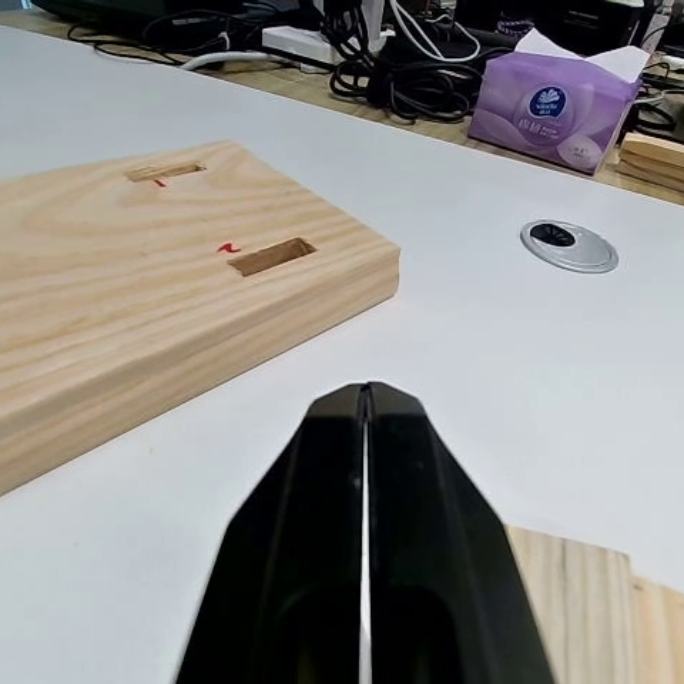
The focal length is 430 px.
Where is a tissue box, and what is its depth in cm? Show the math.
Location: (555, 106)
Edges: (486, 72), (625, 115)
Size in the image = √((625 - 486)² + (115 - 72)²) = 145 px
Physical size ≈ 12.1 cm
Distance from the camera = focal length × physical size / size in the image = 430 × 12.1 / 145 = 35.9 cm
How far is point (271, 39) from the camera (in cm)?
51.0
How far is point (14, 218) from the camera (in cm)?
16.7
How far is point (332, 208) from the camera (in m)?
0.207
